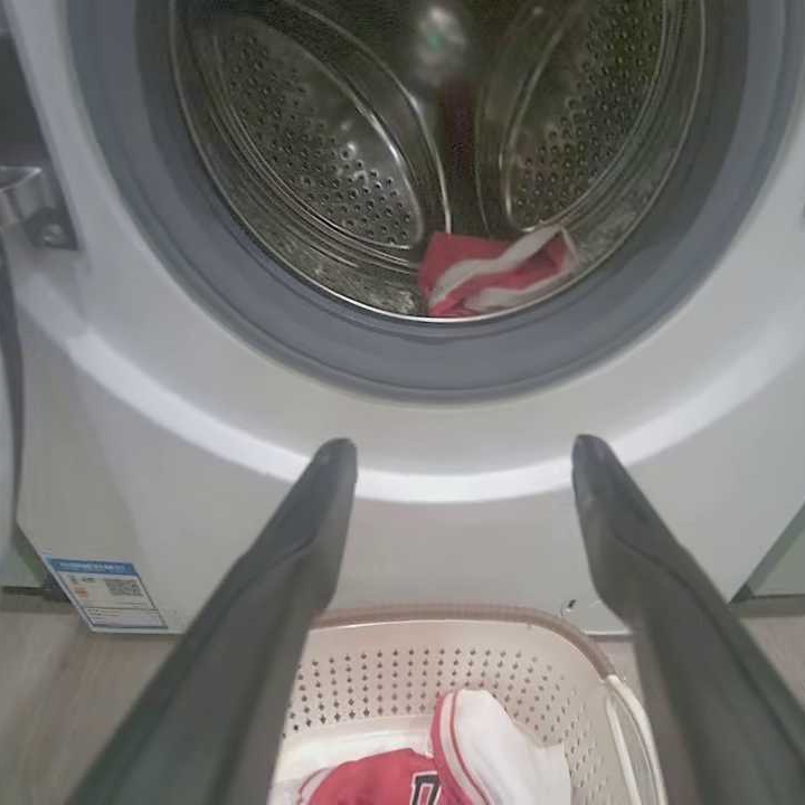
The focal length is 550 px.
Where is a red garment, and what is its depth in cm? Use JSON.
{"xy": [394, 778], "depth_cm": 38.5}
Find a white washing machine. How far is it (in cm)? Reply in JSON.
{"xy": [772, 152], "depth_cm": 27.8}
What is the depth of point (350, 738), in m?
0.460
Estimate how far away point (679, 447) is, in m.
0.385
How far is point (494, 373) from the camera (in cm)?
36.6
